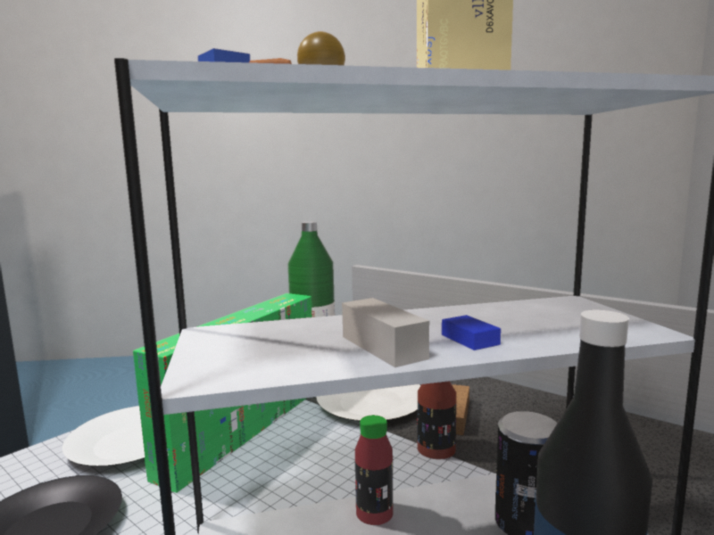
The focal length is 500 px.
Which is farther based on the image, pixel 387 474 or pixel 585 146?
pixel 585 146

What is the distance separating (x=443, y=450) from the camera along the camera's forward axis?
0.702m

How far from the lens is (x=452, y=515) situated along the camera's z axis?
571mm

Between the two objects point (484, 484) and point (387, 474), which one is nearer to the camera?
point (387, 474)

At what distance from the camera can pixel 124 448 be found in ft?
2.428

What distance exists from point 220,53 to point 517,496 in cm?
51.9

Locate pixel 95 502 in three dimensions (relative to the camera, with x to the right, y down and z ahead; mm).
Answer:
(-322, 290, 613)

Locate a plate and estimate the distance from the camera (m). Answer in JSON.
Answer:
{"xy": [107, 439], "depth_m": 0.769}

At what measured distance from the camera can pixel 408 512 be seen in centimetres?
57.8

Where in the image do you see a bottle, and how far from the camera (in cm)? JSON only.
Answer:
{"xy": [374, 472], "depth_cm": 54.5}

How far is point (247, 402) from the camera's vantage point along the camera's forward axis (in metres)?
0.374

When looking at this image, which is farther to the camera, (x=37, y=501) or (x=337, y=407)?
(x=337, y=407)

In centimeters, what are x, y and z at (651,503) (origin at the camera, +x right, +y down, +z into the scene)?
(35.8, 28.7, 60.4)

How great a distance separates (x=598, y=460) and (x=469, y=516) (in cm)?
28.2

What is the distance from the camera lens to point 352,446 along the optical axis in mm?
742

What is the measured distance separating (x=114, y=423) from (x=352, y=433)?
1.262 ft

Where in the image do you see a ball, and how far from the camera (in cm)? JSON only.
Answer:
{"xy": [320, 50], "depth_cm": 39.1}

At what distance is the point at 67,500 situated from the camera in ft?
2.044

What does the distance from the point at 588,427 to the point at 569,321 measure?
19.8 cm

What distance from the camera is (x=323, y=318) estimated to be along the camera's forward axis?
1.803ft
